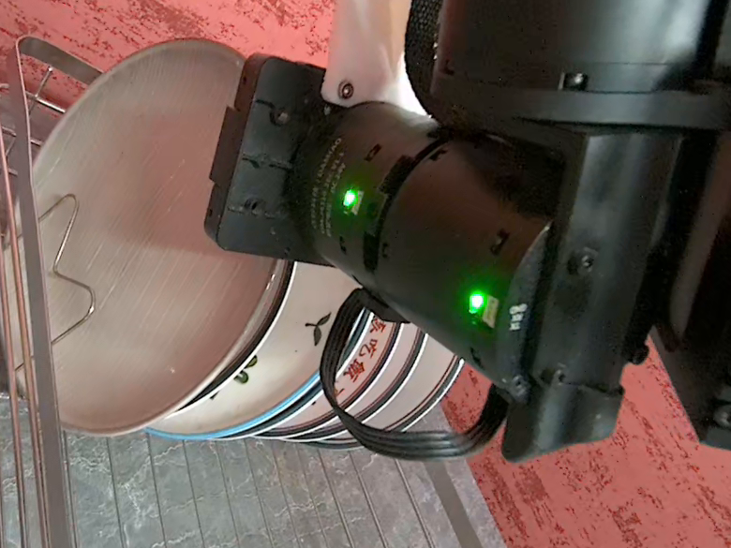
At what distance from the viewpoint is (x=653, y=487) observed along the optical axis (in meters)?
0.769

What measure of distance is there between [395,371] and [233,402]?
0.439ft

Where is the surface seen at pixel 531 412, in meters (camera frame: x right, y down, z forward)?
(0.037, 0.031, 0.164)

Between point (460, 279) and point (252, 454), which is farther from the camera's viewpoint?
point (252, 454)

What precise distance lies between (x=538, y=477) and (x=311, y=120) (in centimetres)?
70.3

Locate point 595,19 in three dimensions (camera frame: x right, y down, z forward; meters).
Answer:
(0.041, -0.045, 0.133)

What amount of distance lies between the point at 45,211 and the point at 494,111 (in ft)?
0.996

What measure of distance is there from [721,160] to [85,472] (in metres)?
0.339

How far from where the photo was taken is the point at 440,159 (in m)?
0.178

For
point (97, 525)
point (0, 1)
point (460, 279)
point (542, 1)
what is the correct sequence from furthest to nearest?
point (0, 1) > point (97, 525) > point (460, 279) > point (542, 1)

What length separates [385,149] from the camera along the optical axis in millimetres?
196

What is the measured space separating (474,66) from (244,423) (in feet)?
0.775

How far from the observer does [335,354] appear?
0.758ft

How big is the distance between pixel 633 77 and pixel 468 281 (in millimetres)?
50

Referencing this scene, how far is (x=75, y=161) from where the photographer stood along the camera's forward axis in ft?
1.177

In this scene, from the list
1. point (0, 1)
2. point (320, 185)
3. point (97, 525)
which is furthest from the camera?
point (0, 1)

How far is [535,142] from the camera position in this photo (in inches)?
5.83

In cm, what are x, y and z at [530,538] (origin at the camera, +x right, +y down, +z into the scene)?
(18.6, 29.6, 82.0)

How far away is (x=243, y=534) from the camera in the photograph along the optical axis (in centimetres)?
43.0

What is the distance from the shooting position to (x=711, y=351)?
0.473 feet

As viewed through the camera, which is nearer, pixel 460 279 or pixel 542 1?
pixel 542 1

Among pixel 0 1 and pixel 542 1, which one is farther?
pixel 0 1

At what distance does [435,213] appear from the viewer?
0.169m
